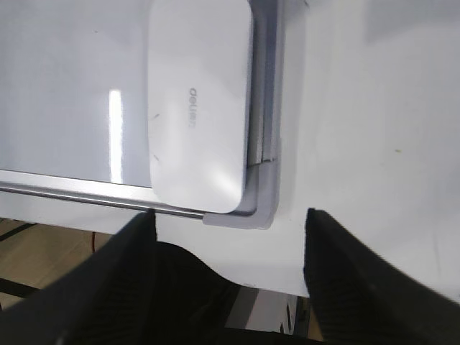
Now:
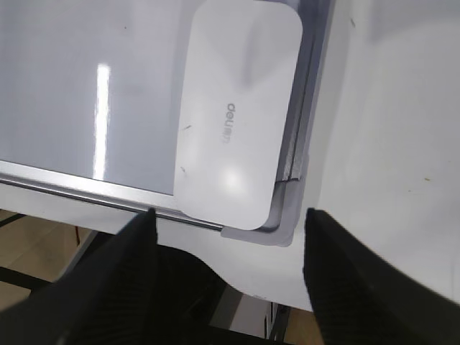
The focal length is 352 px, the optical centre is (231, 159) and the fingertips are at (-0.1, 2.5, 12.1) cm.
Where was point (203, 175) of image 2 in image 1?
[175, 162]
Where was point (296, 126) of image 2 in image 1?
[262, 108]
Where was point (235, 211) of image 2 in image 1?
[209, 195]
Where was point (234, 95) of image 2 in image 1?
[193, 79]
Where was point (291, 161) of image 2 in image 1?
[261, 143]
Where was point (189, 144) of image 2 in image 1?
[159, 133]
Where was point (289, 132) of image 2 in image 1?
[256, 115]
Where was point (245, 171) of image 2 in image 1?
[214, 155]
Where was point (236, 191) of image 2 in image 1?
[209, 176]
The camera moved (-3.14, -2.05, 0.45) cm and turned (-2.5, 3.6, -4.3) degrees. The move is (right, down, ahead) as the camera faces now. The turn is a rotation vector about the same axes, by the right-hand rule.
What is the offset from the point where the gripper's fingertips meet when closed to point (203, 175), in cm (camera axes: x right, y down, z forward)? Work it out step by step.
Match in image 1: (175, 162)
Lens distortion: small
Without the rotation = (175, 162) rotated by (2.5, -3.6, 4.3) degrees = (153, 141)
Parallax in x = 153 − 203 = -50 px
Pixels from centre = 153 − 231 = -78 px
Depth = (focal length × move right − pixels from centre × move ahead) / parallax = (352 × (-3.14) − (-78) × 0.45) / (-50) = (-1105.28 − (-35.1)) / (-50) = -1070.18 / (-50) = 21.4 cm
Right of the camera = (x − centre x) × depth / focal length = (203 − 231) × 21.4 / 352 = -1.7 cm
Down from the camera = (y − centre y) × depth / focal length = (175 − 159) × 21.4 / 352 = 1.0 cm
From the fingertips = (right, down, depth) − fingertips = (-1.7, 1.0, 21.4) − (-0.1, 2.5, 12.1) = (-1.6, -1.5, 9.3) cm
Is that point where the fingertips would close? no
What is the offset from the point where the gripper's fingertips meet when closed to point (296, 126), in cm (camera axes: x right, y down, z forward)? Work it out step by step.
Match in image 1: (262, 108)
Lens distortion: small
Without the rotation = (262, 108) rotated by (2.5, -3.6, 4.3) degrees = (244, 94)
Parallax in x = 244 − 296 = -52 px
Pixels from centre = 244 − 231 = 13 px
Depth = (focal length × move right − pixels from centre × move ahead) / parallax = (352 × (-3.14) − 13 × 0.45) / (-52) = (-1105.28 − 5.85) / (-52) = -1111.13 / (-52) = 21.4 cm
Right of the camera = (x − centre x) × depth / focal length = (296 − 231) × 21.4 / 352 = 4.0 cm
Down from the camera = (y − centre y) × depth / focal length = (126 − 159) × 21.4 / 352 = -2.0 cm
From the fingertips = (right, down, depth) − fingertips = (4.0, -2.0, 21.4) − (-0.1, 2.5, 12.1) = (4.1, -4.5, 9.3) cm
Is that point where the fingertips would close? no
